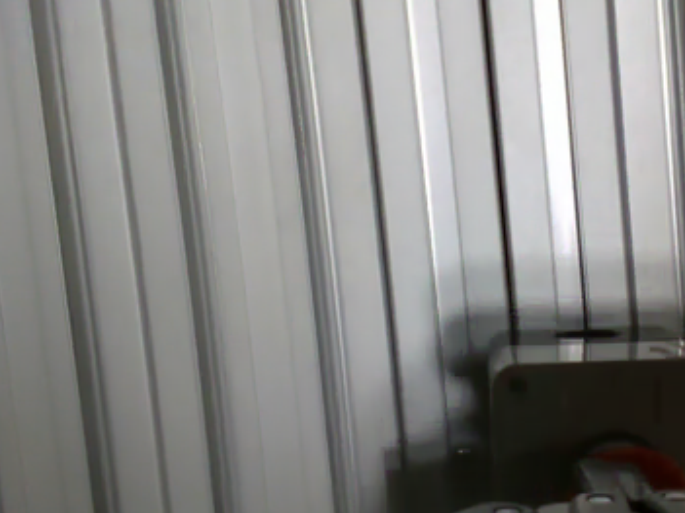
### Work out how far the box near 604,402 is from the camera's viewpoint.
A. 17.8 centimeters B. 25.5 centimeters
B. 25.5 centimeters

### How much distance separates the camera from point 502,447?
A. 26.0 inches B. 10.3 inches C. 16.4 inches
B. 10.3 inches

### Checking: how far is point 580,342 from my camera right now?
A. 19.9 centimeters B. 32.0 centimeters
B. 32.0 centimeters

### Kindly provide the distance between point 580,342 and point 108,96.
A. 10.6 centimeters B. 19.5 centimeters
B. 19.5 centimeters

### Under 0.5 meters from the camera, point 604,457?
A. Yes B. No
A. Yes

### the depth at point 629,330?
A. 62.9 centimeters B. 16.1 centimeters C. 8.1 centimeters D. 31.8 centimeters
D. 31.8 centimeters

